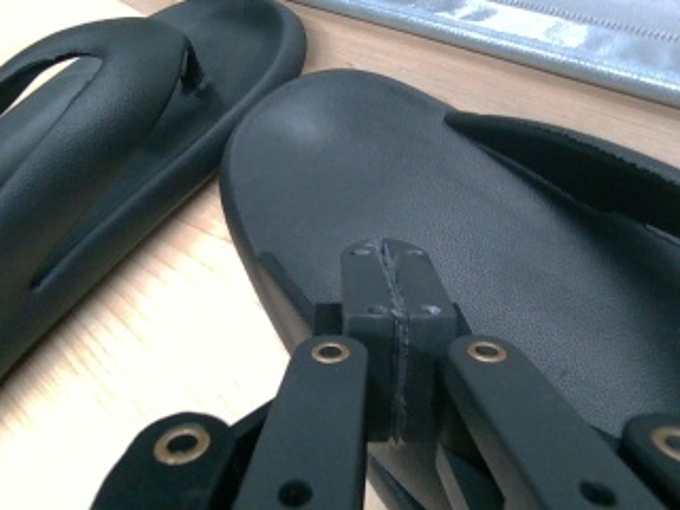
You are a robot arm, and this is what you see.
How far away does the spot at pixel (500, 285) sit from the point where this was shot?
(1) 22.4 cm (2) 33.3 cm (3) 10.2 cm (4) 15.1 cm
(4) 15.1 cm
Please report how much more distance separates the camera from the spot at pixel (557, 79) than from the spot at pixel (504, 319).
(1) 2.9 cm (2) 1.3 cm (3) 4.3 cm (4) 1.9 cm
(3) 4.3 cm
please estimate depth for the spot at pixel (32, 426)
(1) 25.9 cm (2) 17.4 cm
(2) 17.4 cm
